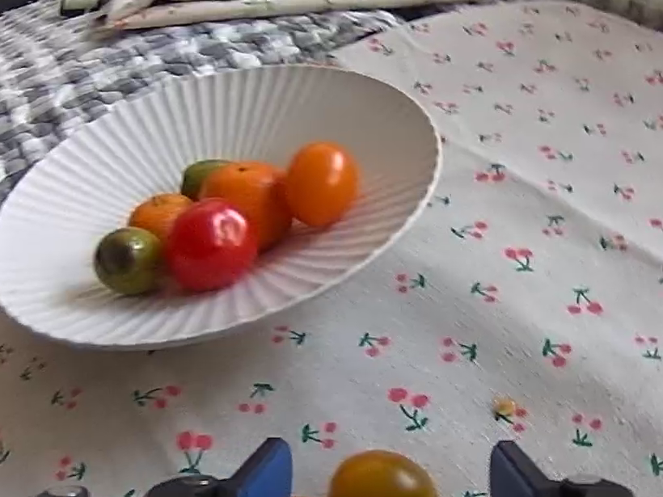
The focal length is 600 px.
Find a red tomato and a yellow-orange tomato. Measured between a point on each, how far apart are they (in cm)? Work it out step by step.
Red tomato: pixel (213, 246), depth ~ 21.5 cm
Yellow-orange tomato: pixel (320, 174), depth ~ 23.9 cm
Offset across the image ~ 4.9 cm
Depth offset = 23.9 - 21.5 = 2.4 cm
Distance = sqrt(offset across the image**2 + depth offset**2) = sqrt(4.9**2 + 2.4**2) = 5.5 cm
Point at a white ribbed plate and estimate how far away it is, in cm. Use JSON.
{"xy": [253, 115], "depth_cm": 31.7}
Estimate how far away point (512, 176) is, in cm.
29.8
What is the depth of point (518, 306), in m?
0.232
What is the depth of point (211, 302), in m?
0.216
